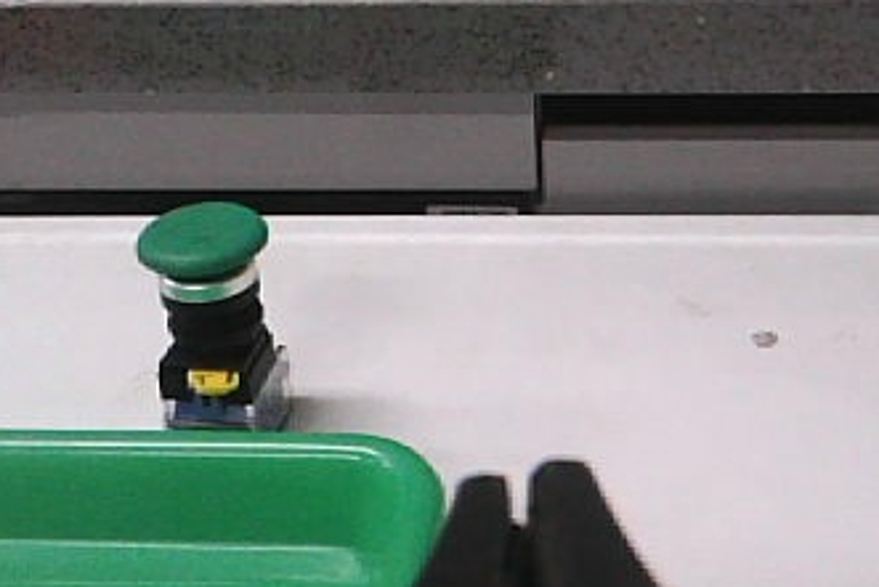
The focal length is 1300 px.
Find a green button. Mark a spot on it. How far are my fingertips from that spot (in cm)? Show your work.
Where the fingertips would meet: pixel (538, 567), depth: about 11.7 cm
Green button: pixel (211, 240), depth: about 38.7 cm
Ahead = object depth - fingertip depth = 38.7 - 11.7 = 27.0 cm
Right of the fingertips: about -9.6 cm
Down from the fingertips: about -2.4 cm
Total distance = sqrt(ahead^2 + right^2 + down^2) = sqrt(27.0^2 + (-9.6)^2 + (-2.4)^2) = 28.8 cm
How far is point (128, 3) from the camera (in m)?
0.510
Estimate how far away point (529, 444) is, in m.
0.415
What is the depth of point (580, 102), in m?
0.531
